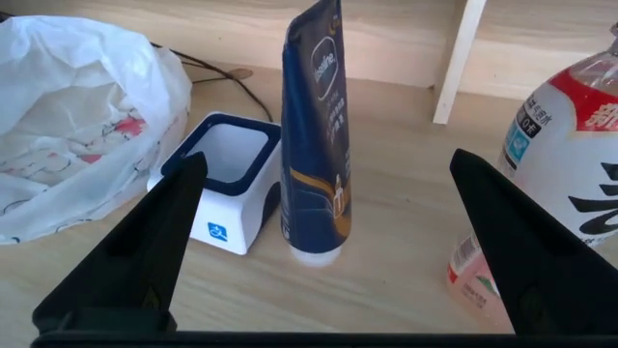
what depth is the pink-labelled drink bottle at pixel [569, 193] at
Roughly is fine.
The depth of the pink-labelled drink bottle at pixel [569, 193] is 14 cm.
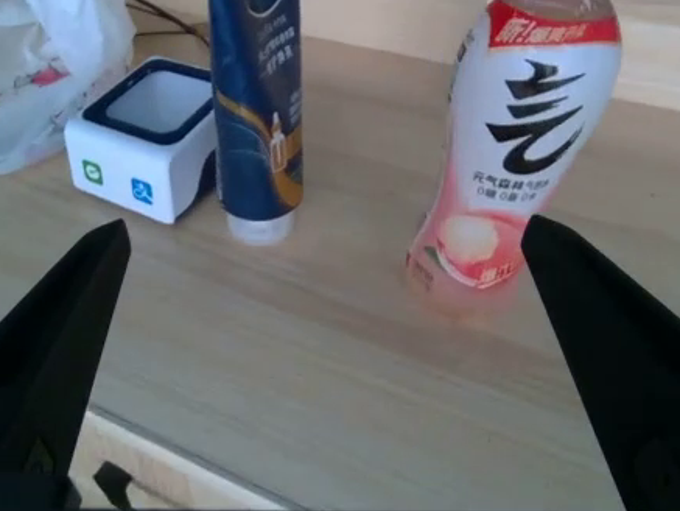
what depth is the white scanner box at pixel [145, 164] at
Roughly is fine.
The depth of the white scanner box at pixel [145, 164] is 33 cm.
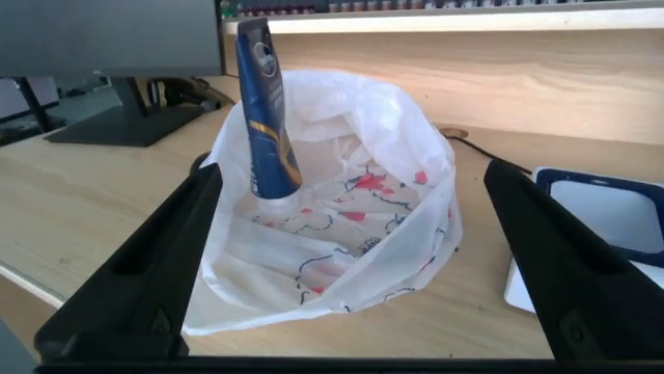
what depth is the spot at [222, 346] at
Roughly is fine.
The depth of the spot at [222, 346] is 26 cm.
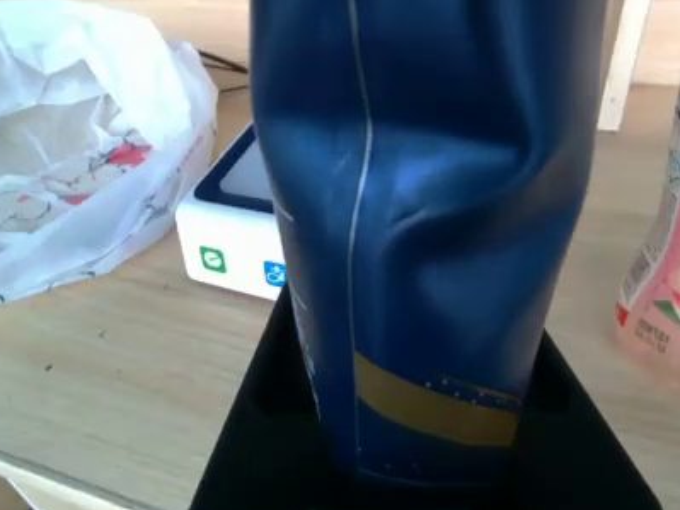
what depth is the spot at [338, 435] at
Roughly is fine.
The depth of the spot at [338, 435] is 7 cm.
